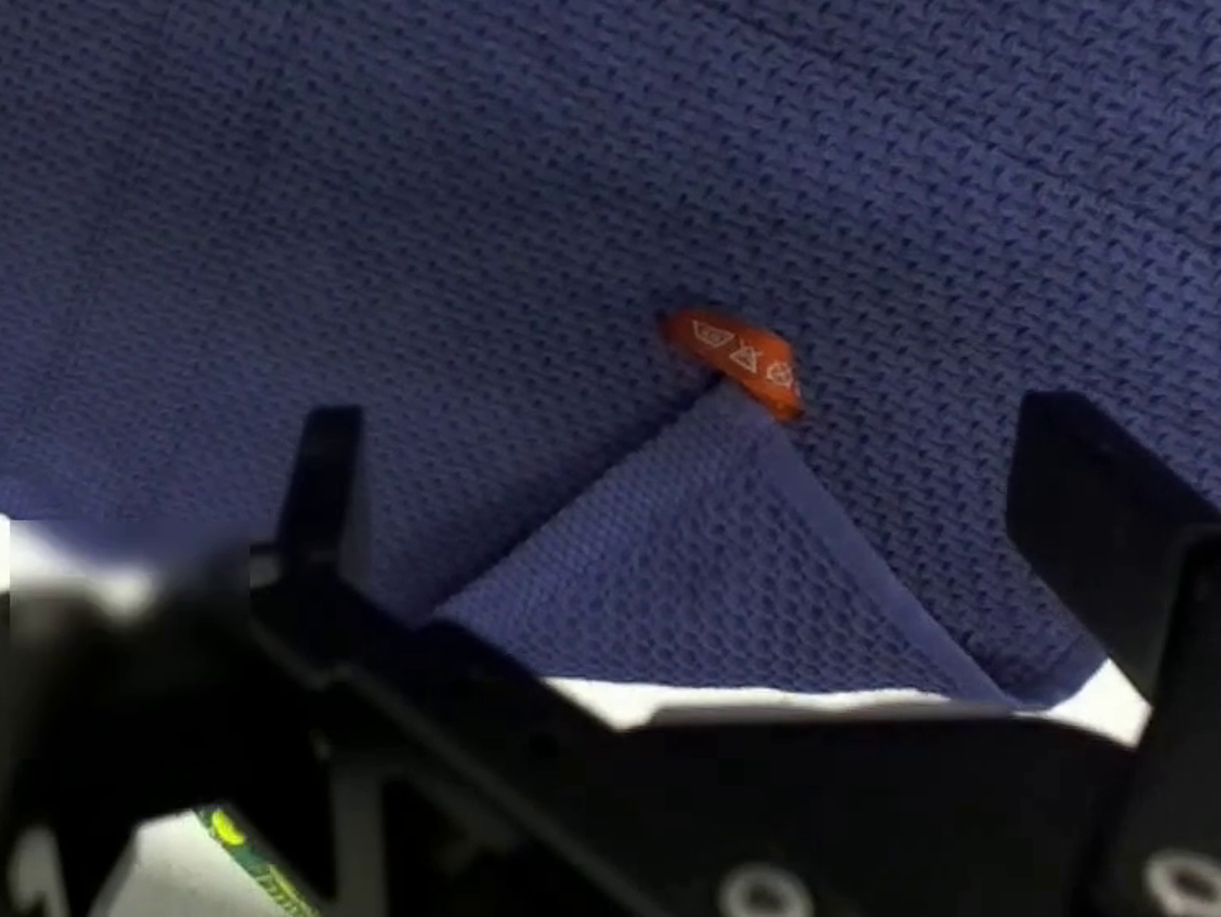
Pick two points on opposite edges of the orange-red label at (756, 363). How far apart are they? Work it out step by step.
Real size ~ 3.3 cm
Edge pixels: (678, 309), (801, 394)
Size in the image = sqrt((801 - 678)**2 + (394 - 309)**2) = 150 px
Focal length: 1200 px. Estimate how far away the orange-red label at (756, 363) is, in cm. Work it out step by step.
Depth = focal length * real size / size in the image = 1200 * 3.3 / 150 = 26.4 cm
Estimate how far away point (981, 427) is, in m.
0.262
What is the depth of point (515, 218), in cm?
26.4
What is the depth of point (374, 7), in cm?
24.7
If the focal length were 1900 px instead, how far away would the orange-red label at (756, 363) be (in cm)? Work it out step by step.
Depth = focal length * real size / size in the image = 1900 * 3.3 / 150 = 41.8 cm
